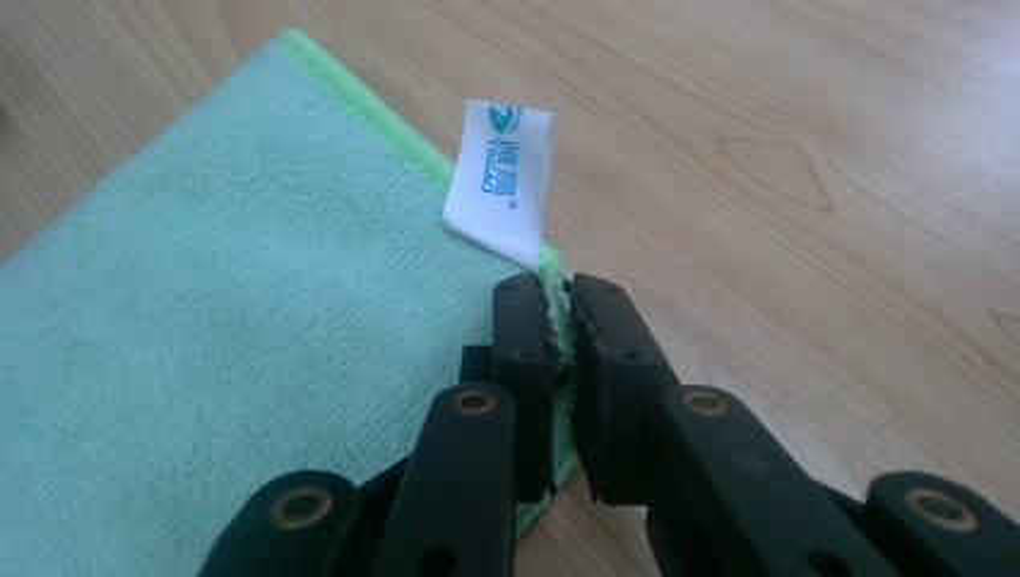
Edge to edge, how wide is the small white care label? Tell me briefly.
About 0.7 in, judging by the image.
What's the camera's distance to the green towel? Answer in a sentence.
The green towel sits about 3.8 in away.
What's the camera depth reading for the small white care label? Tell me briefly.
Close to 4.3 in.
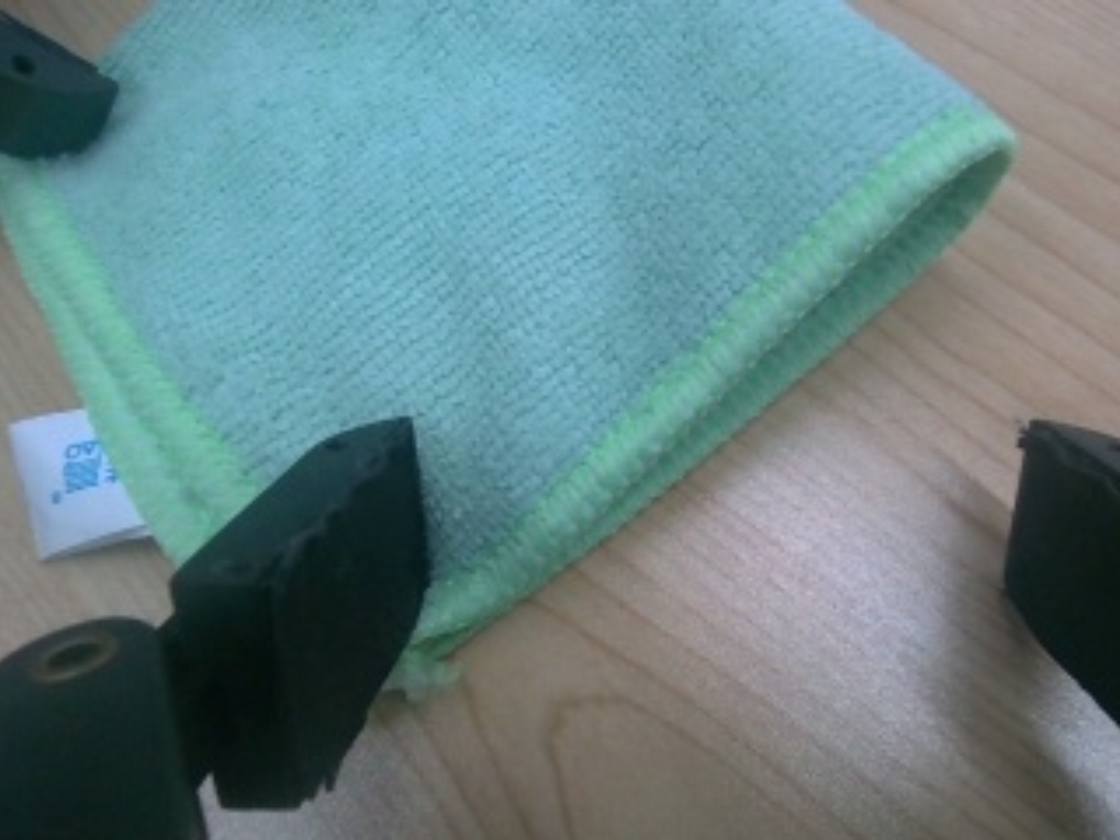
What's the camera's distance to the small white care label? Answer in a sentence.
The small white care label sits about 4.3 in away.
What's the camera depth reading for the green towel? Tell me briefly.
Close to 3.8 in.
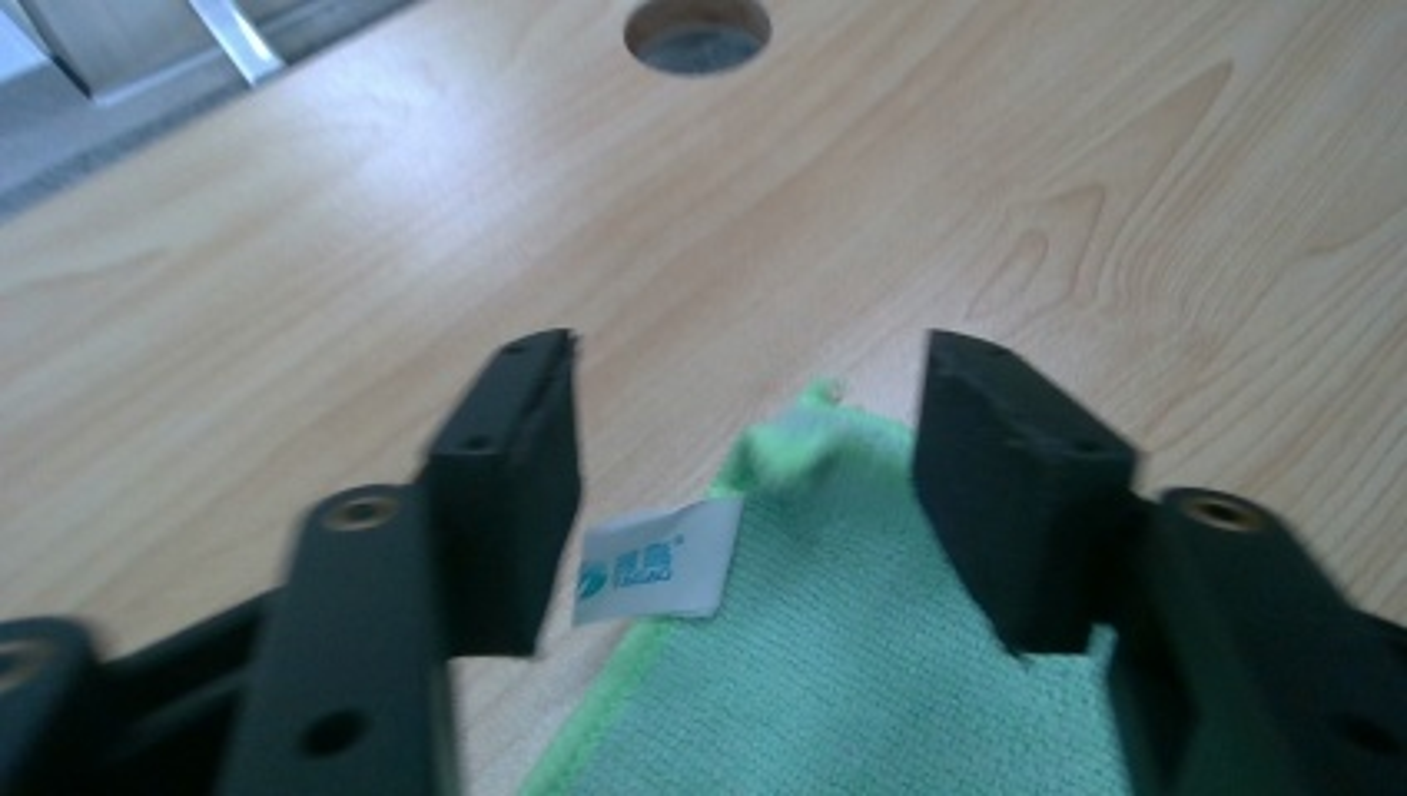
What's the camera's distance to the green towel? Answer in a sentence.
The green towel sits about 5.4 in away.
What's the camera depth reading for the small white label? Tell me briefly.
Close to 6.0 in.
